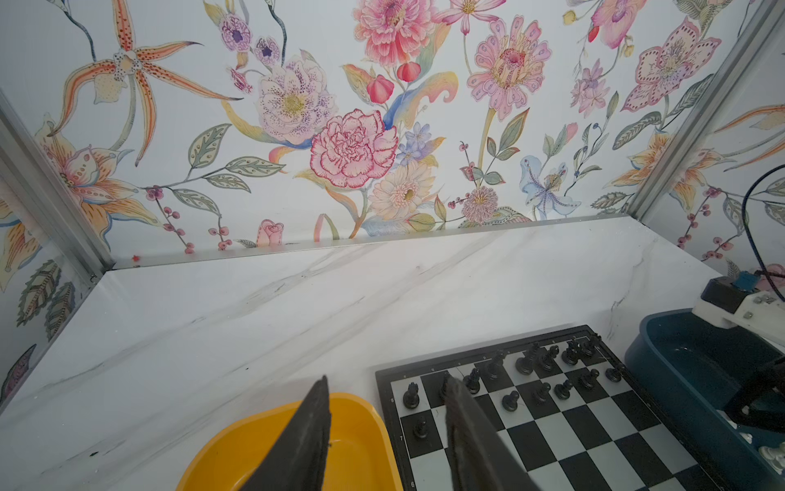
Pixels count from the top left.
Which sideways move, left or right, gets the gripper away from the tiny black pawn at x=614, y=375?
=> left
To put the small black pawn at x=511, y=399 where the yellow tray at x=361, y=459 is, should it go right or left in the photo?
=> left
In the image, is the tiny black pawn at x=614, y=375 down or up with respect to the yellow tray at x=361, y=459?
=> up
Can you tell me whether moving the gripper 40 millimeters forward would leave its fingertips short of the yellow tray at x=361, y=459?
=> yes
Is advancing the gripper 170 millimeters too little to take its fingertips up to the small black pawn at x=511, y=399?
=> no
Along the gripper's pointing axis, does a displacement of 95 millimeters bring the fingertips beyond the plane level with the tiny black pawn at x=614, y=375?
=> no
